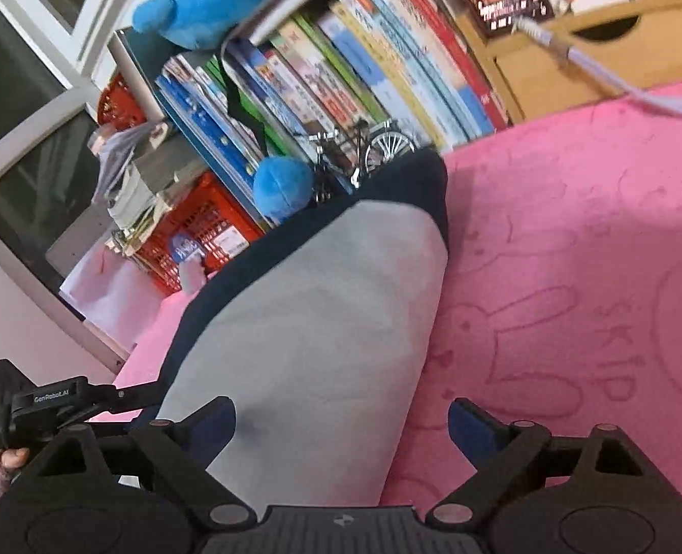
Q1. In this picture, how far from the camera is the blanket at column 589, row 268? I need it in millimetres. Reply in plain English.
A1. Roughly 164 mm.

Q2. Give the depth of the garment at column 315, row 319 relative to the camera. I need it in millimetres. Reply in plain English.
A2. I'd say 176 mm.

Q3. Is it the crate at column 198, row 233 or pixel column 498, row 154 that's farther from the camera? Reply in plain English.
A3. The crate at column 198, row 233 is further.

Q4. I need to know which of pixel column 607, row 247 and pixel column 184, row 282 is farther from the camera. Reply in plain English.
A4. Pixel column 184, row 282 is more distant.

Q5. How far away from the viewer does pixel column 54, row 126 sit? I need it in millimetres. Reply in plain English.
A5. Somewhere near 629 mm.

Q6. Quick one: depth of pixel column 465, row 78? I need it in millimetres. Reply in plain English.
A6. Around 316 mm.

